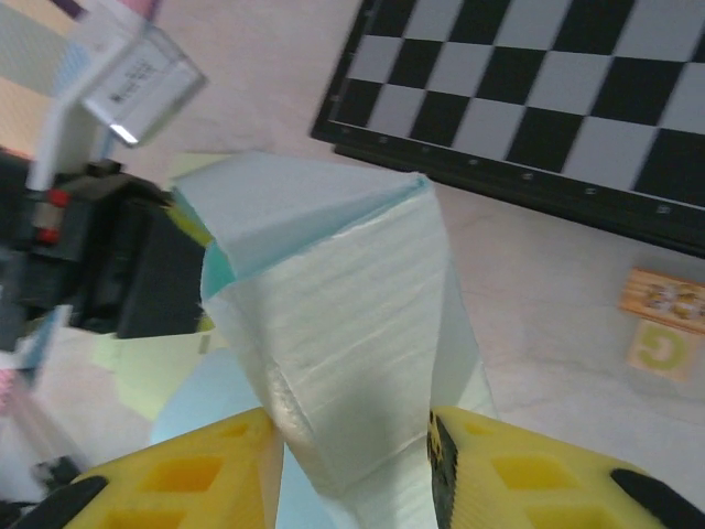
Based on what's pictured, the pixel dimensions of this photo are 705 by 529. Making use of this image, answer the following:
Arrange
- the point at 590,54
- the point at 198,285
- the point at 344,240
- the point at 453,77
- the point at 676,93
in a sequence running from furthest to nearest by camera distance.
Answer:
1. the point at 453,77
2. the point at 590,54
3. the point at 676,93
4. the point at 198,285
5. the point at 344,240

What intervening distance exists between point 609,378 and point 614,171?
133mm

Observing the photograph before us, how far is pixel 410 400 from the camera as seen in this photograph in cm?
9.0

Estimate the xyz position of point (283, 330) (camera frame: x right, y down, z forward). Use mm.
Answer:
(-11, 11, 74)

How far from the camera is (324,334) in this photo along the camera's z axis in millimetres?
77

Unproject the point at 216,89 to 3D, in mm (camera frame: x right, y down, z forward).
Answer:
(-165, -222, 542)

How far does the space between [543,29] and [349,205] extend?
11.86 inches

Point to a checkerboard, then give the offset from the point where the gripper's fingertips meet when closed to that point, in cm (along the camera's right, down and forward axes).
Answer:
(529, 77), offset (12.4, -16.5, 20.4)

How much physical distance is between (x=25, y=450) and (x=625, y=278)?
2.684 ft

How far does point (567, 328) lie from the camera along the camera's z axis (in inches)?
11.75

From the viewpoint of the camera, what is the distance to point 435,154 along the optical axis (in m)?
0.326

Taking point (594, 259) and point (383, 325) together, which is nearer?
point (383, 325)

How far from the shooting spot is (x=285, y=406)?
0.079 metres

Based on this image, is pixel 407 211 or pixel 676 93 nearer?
pixel 407 211

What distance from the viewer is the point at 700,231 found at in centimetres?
23.6

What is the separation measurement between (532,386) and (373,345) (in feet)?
0.871

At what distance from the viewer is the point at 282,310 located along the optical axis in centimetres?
7.3

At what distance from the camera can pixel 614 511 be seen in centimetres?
5.5
